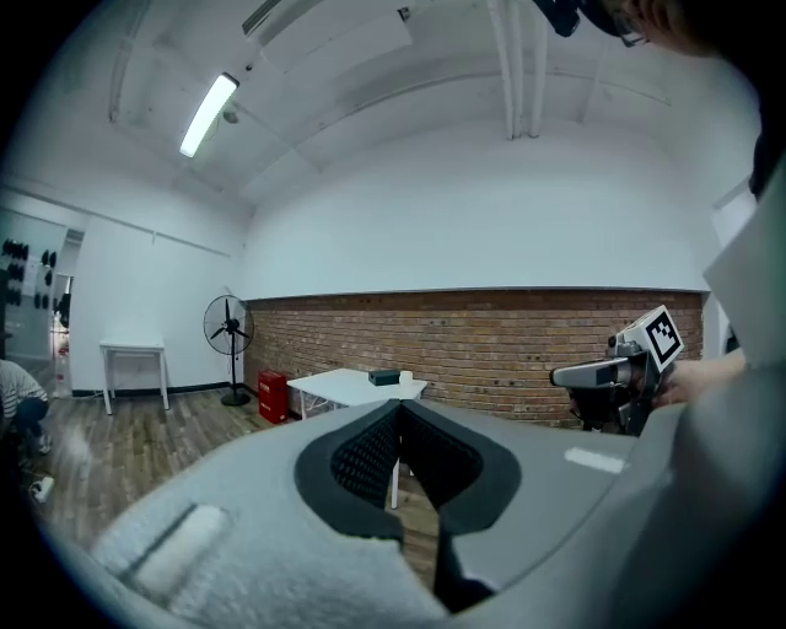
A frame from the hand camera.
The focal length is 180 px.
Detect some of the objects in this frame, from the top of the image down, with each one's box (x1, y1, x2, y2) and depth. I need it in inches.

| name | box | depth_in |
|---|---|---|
| black standing fan | [204, 295, 254, 407] | 77.3 |
| white side table | [287, 369, 427, 509] | 44.7 |
| dark green box | [368, 370, 400, 386] | 47.6 |
| red metal cabinet | [258, 371, 287, 424] | 69.0 |

